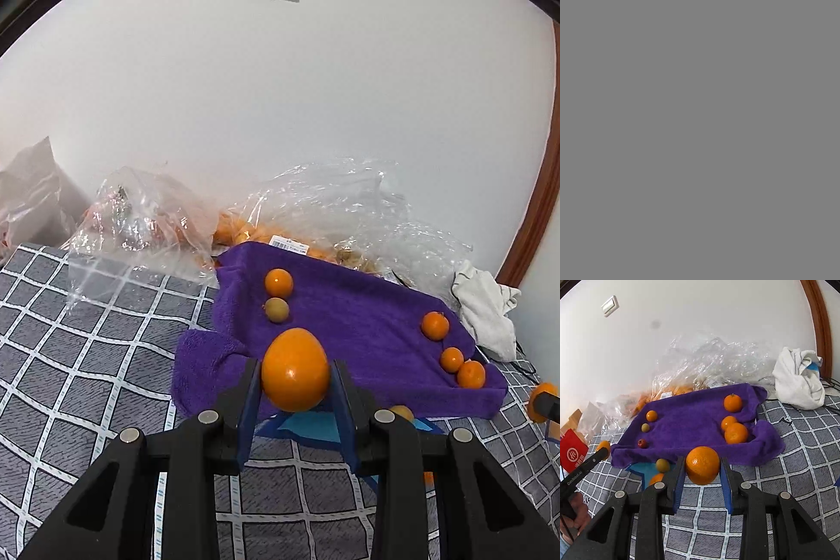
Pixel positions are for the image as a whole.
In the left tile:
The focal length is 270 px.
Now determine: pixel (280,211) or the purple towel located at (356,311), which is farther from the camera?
pixel (280,211)

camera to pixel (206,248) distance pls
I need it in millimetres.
about 296 millimetres

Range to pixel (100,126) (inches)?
about 14.1 inches

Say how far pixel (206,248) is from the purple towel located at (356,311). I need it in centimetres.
about 20.3 centimetres

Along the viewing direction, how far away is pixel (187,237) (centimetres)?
about 29.5 centimetres

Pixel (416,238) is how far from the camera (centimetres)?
about 44.4 centimetres

